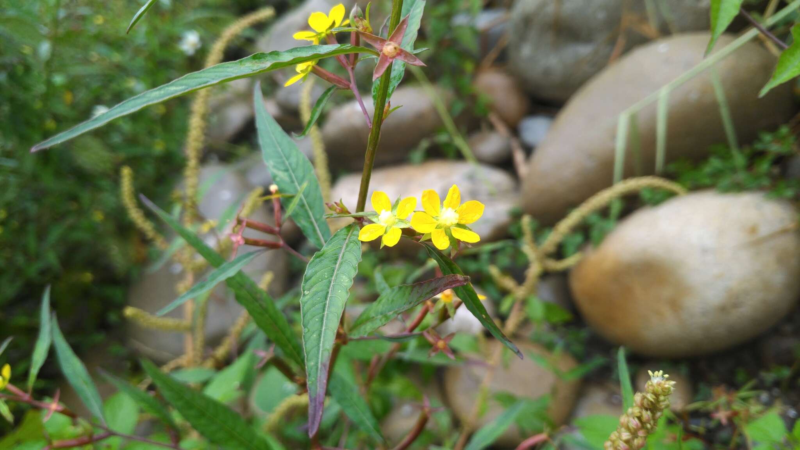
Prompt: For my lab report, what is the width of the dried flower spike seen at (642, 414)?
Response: ~7 mm

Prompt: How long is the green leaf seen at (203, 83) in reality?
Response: ~68 mm

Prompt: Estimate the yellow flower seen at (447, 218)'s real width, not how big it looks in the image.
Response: ~14 mm

